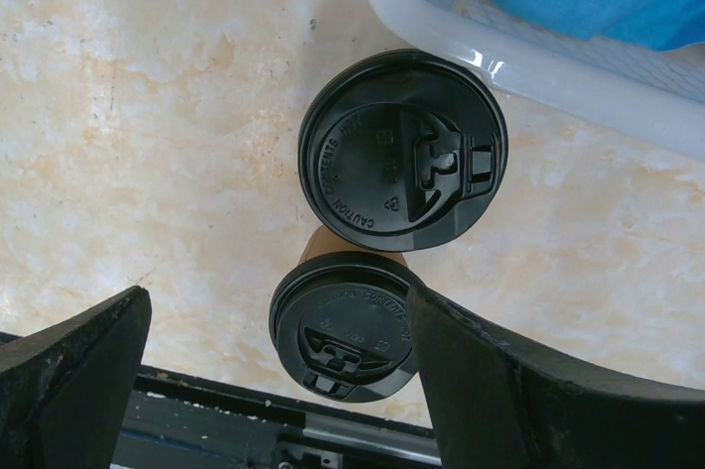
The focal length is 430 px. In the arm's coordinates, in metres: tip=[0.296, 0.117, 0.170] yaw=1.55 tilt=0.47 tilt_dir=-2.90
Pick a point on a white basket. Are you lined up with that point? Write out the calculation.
White basket: at (564, 87)
Spot straight below the gripper: (311, 173)
Gap right in the picture ≈ 0.098 m
Gap up in the picture ≈ 0.067 m
Picture right, in the arm's axes = (cos(yaw), sin(yaw)) = (cos(1.55), sin(1.55)) = (0.021, 1.000)
Picture up, in the arm's axes = (-sin(yaw), cos(yaw)) = (-1.000, 0.021)
Move = gap right · picture right + gap up · picture up = 0.098 · (0.021, 1.000) + 0.067 · (-1.000, 0.021) = (-0.065, 0.099) m
Target = tip + move = (0.296, 0.117) + (-0.065, 0.099) = (0.231, 0.216) m
Length of the move = √((-0.065)² + 0.099²) = 0.118 m
Lined up (within 0.02 m)? 0.118 ≥ 0.02, so no
